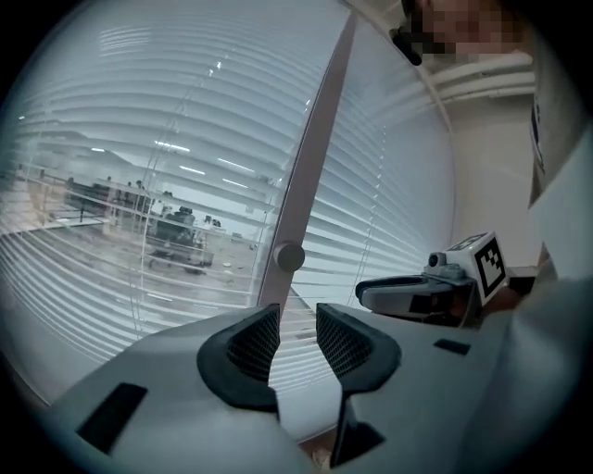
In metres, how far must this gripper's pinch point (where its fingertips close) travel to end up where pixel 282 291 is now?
0.07

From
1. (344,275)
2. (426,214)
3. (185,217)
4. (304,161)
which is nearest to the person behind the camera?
(185,217)

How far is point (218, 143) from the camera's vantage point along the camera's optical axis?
0.13m

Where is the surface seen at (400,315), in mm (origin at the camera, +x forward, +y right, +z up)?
(112, 106, -80)

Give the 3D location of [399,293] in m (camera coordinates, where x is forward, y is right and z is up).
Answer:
(0.119, 0.105, -0.058)

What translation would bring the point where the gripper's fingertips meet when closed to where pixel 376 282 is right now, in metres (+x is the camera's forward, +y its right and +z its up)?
(0.049, 0.093, -0.005)

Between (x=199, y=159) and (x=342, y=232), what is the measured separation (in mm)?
222

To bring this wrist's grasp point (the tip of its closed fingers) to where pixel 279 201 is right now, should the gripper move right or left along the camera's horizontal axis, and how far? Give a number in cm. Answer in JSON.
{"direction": "left", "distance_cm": 2.9}

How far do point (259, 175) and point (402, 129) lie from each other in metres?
0.46

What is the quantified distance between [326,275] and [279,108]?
0.837ft

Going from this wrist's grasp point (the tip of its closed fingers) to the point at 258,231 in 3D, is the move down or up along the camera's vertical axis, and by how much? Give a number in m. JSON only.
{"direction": "up", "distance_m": 0.059}

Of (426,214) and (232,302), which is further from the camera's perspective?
(426,214)

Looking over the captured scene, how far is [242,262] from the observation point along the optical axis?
0.16m

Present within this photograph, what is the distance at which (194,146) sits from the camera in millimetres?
118

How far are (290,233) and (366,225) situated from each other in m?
0.17

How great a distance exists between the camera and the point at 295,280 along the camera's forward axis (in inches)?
7.65

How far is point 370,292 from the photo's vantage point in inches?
5.43

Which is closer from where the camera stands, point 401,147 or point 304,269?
point 304,269

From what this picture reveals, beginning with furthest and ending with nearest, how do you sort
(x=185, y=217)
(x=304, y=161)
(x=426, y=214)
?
1. (x=426, y=214)
2. (x=304, y=161)
3. (x=185, y=217)

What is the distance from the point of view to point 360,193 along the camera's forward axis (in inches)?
9.26

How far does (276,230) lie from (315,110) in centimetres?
18.6

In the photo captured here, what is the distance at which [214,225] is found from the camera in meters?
0.14

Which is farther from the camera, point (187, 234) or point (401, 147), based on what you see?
point (401, 147)

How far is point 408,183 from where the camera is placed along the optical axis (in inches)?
12.66

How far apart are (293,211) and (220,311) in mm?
158

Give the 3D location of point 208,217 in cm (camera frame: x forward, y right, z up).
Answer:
(13.8, -9.6, 2.2)

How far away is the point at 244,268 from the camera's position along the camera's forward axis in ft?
0.53
